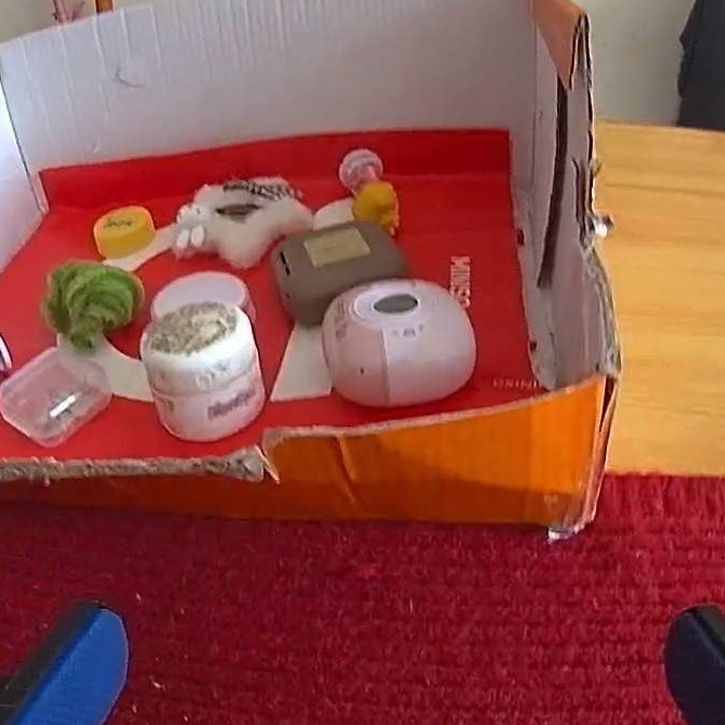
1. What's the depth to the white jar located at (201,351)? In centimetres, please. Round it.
Approx. 18 cm.
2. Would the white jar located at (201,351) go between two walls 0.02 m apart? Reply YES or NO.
NO.
